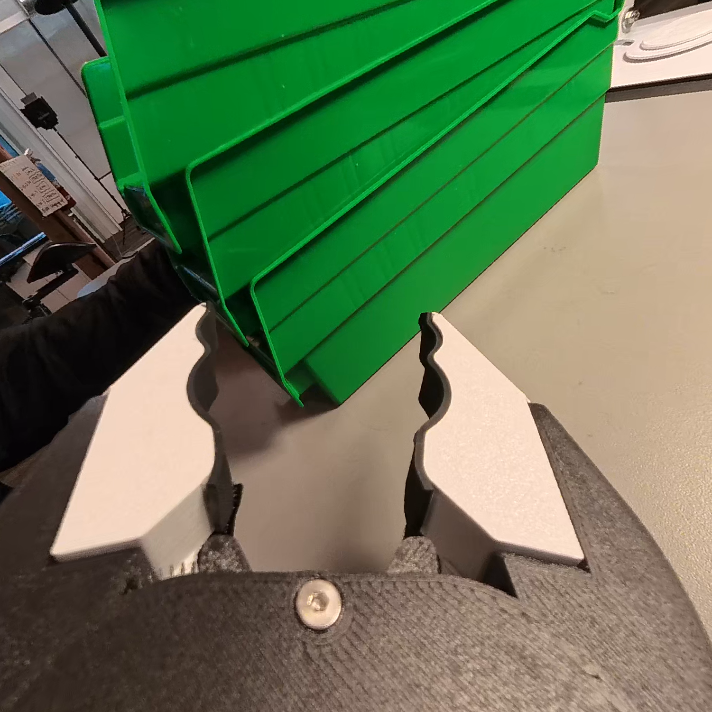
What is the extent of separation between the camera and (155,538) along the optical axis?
6.0cm

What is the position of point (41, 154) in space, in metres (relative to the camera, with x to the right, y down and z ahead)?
(-3.729, -2.395, 4.093)

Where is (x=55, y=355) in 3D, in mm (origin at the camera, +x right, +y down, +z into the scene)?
(-298, -1, 351)

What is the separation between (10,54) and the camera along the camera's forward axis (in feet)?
12.846

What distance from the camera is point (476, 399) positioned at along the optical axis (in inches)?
3.73

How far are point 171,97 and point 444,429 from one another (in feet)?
0.390

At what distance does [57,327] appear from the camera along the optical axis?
0.349 m

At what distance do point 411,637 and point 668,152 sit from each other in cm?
34.8

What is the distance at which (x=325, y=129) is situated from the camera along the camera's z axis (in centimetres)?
14.1

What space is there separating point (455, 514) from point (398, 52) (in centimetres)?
16.4

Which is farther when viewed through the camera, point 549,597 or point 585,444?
point 585,444

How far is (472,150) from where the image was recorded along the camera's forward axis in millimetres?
200

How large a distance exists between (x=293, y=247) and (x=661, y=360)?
0.165 m

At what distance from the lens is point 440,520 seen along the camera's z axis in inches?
2.82

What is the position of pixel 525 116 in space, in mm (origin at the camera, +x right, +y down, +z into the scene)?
(93, -133, 217)

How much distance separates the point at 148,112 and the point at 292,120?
0.049 m

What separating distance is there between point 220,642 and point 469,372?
79 mm

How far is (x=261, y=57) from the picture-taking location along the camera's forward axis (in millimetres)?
116

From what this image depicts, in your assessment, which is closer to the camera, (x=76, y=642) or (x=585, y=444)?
(x=76, y=642)

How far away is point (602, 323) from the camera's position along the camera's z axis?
0.664 feet
